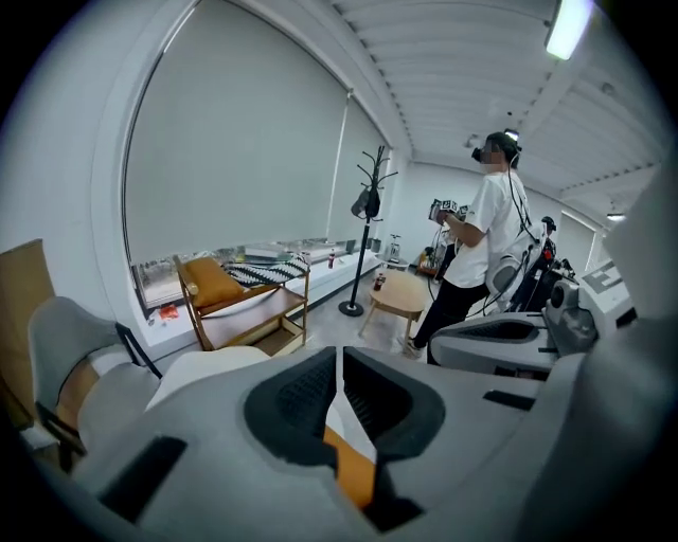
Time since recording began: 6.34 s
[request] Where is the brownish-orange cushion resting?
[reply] On the wooden-framed chair by the window.
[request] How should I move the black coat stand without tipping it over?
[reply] Hold the pole and keep it upright.
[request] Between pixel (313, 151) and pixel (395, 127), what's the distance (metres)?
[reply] ~1.85m
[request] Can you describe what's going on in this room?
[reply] A person in a white T-shirt and a headset stands in a bright room, surrounded by robotic equipment. Large pale blinds cover the windows, and there are chairs, a small wooden table and a black coat stand. Grey gripper parts fill the foreground.
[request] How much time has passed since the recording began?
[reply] 6.34 seconds have passed since the recording began.
